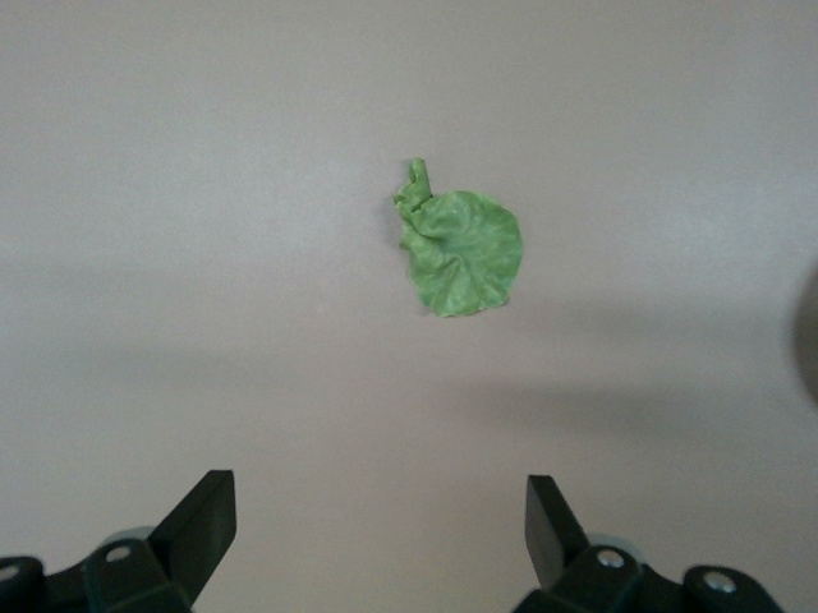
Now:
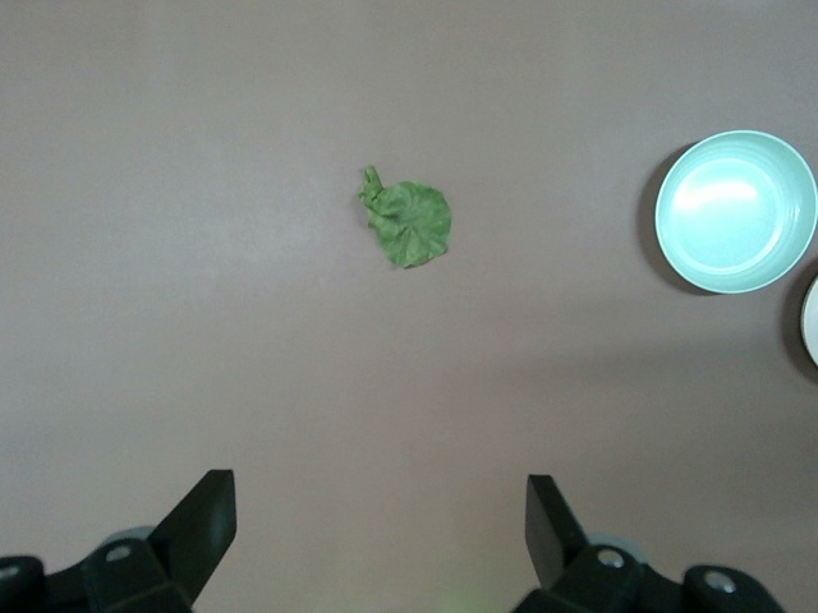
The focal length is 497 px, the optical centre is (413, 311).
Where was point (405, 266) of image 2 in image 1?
[443, 315]
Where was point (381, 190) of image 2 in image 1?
[428, 198]
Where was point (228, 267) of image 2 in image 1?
[193, 266]
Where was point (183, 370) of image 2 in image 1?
[110, 395]
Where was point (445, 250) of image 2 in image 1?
[505, 302]
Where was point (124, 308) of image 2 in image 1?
[44, 294]
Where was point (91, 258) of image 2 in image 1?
[9, 218]
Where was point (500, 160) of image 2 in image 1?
[612, 184]
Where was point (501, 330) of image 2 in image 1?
[562, 428]
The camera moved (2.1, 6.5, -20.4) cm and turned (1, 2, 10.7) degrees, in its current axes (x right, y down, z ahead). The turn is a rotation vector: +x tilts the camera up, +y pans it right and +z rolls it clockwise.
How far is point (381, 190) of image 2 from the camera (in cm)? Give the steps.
Same point in image 1: (428, 198)
Lens distortion: small
Without the rotation = (428, 198) rotated by (-1, -2, -10.7) degrees = (390, 208)
Disparity in y = 208 - 190 = 18 px
Pixels from centre = 208 - 311 = -103 px
Depth = (focal length × move down - pixels from centre × move ahead) / disparity = (497 × 6.5 - (-103) × (-20.4)) / 18 = (3230.5 - 2101.2) / 18 = 1129.3 / 18 = 62.7 cm
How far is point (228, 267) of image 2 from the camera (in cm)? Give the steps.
Same point in image 1: (193, 266)
Lens distortion: small
Without the rotation = (193, 266) rotated by (-1, -2, -10.7) degrees = (168, 318)
Disparity in x = 168 - 228 = -60 px
Pixels from centre = 168 - 413 = -245 px
Depth = (focal length × move right - pixels from centre × move ahead) / disparity = (497 × 2.1 - (-245) × (-20.4)) / (-60) = (1043.7 - 4998) / (-60) = -3954.3 / (-60) = 65.9 cm
